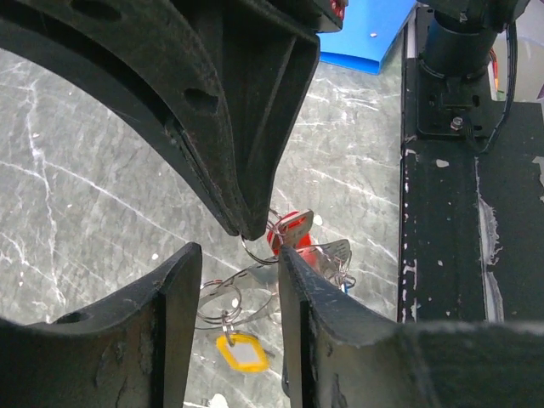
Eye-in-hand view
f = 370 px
Between the point at 506,365 and the point at 116,36, the one closer to the camera is the point at 506,365.
The depth of the point at 211,181 is 12 cm.
From the camera's viewpoint, the farther of the point at 54,314 and the point at 362,77 is the point at 362,77.
The range from the camera to the point at 97,293 is 34 cm.
